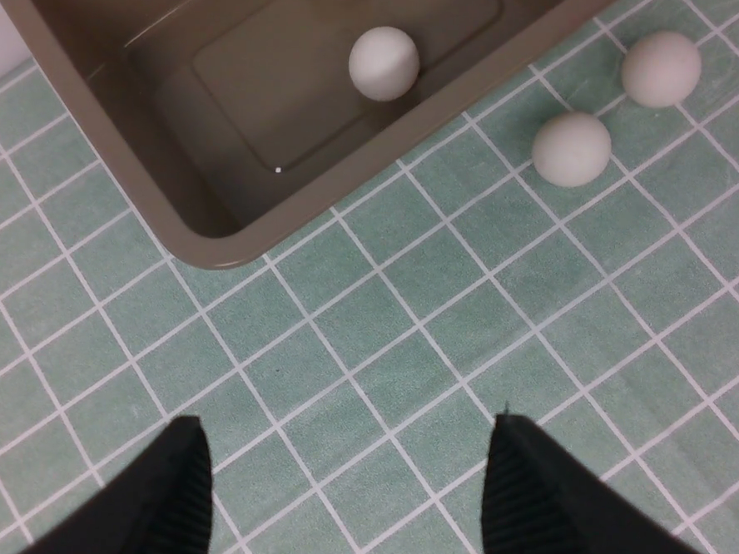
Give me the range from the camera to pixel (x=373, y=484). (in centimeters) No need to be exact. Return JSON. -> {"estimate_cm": 39}
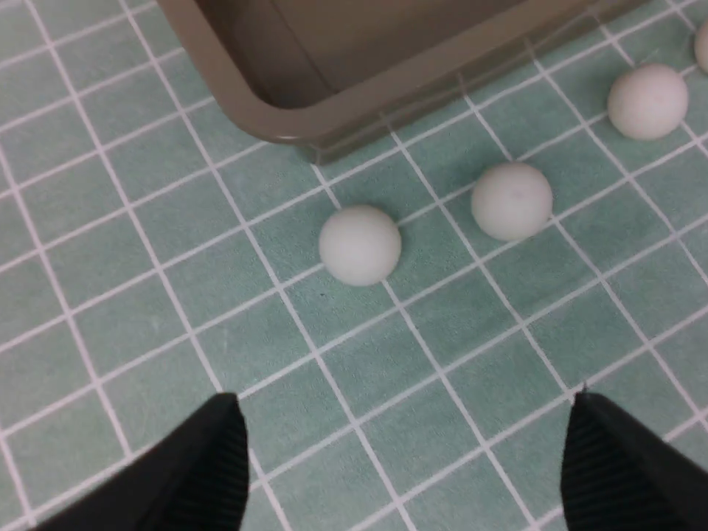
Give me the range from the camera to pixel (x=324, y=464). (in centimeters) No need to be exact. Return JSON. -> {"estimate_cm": 30}
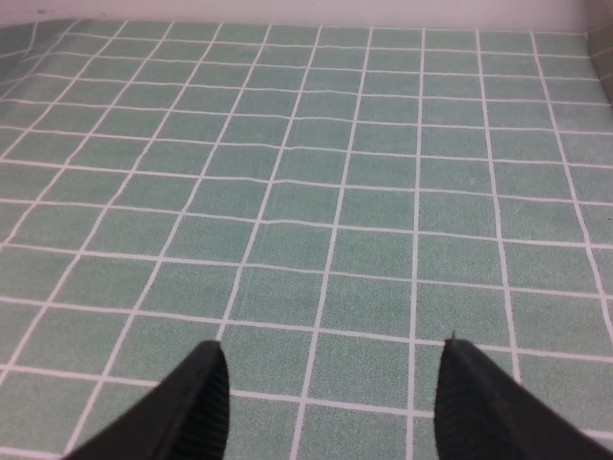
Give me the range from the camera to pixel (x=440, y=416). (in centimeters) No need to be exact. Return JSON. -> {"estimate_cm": 11}
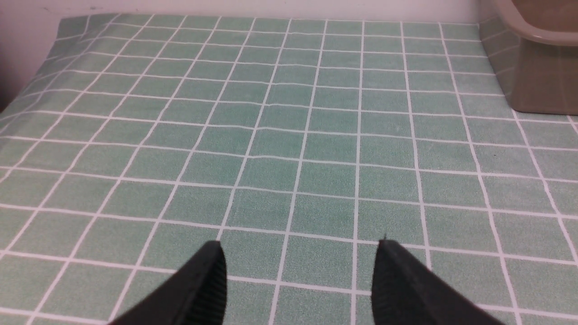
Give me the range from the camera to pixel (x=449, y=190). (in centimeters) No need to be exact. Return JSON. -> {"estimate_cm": 32}
